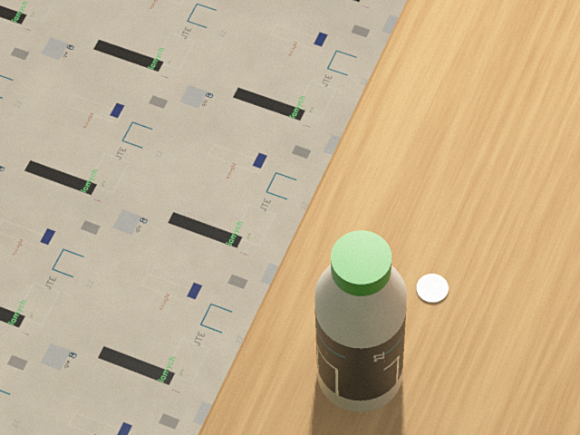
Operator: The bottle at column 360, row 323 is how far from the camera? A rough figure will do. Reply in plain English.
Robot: Roughly 38 in from the viewpoint.
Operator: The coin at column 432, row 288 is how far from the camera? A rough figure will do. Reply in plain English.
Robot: Roughly 43 in from the viewpoint.
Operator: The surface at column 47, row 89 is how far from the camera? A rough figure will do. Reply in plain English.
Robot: Roughly 79 in from the viewpoint.
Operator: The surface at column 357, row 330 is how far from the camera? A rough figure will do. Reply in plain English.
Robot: Roughly 39 in from the viewpoint.
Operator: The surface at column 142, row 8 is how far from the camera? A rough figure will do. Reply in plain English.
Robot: Roughly 81 in from the viewpoint.
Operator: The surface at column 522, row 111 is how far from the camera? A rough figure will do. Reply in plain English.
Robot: Roughly 46 in from the viewpoint.
